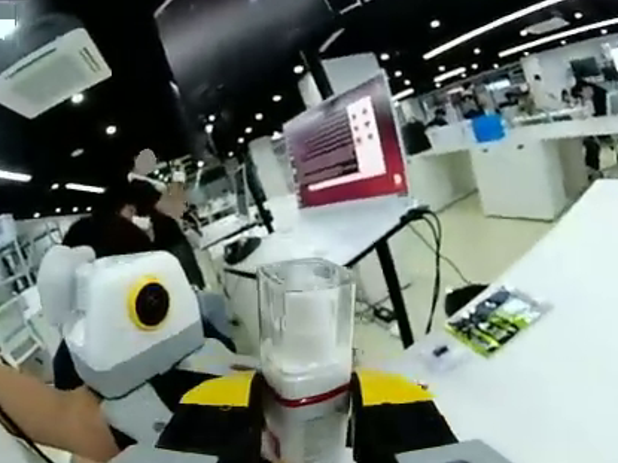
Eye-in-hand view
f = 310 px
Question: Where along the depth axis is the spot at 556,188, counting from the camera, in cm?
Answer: 210.6 centimetres from the camera.

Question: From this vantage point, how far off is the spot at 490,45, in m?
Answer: The spot at 490,45 sits about 4.388 metres away.

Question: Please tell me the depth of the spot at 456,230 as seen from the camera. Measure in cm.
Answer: Its depth is about 283.0 centimetres.

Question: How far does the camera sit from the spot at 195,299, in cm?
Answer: The spot at 195,299 sits about 16.6 centimetres away.

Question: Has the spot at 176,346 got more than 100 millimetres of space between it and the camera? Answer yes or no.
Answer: Yes

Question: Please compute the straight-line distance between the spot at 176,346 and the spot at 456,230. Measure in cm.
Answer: Approximately 307.1 centimetres.

